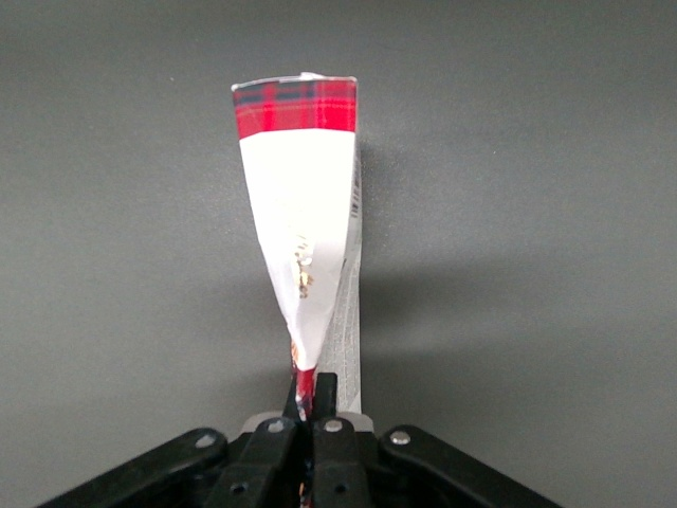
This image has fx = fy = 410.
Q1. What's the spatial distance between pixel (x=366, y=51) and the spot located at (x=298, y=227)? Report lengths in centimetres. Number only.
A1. 15.2

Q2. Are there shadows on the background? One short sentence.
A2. Yes, soft shadows fall on the grey background.

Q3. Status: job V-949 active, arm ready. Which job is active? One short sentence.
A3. The active job is V-949.

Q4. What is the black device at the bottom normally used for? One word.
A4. Gripping

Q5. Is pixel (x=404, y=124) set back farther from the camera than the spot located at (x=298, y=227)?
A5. yes

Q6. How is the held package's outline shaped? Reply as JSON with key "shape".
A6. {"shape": "tapered, wide at the top and narrow at the bottom"}

